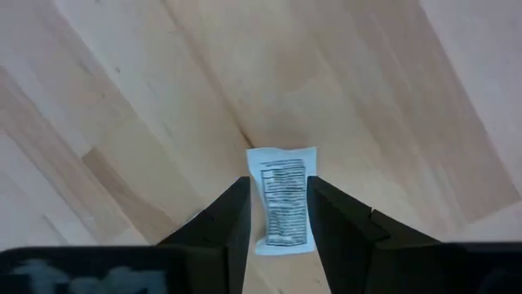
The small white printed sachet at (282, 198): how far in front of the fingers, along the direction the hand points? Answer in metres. 0.022m.
